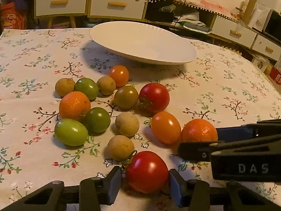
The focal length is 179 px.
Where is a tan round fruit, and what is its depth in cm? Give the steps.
Location: (121, 148)
Edges: (114, 160), (126, 136)
Apparent span = √((126 − 114)² + (160 − 136)²) = 27 px
Physical span ≈ 2.4 cm
Depth = focal length × physical span ÷ apparent span = 179 × 2.4 ÷ 27 = 15.9 cm
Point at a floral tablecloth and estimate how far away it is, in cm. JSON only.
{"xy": [19, 101], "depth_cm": 19.5}
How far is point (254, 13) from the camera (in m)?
1.039
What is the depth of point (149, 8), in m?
0.988
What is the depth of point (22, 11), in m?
0.839
